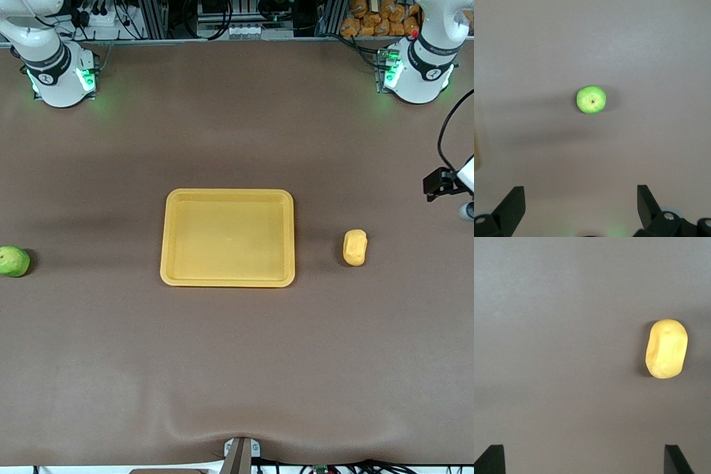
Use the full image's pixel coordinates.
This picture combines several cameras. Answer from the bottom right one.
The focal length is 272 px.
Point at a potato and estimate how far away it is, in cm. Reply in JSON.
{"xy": [667, 349], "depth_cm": 41.7}
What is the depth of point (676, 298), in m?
0.43
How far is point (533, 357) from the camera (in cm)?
45.8
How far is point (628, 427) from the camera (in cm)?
48.6
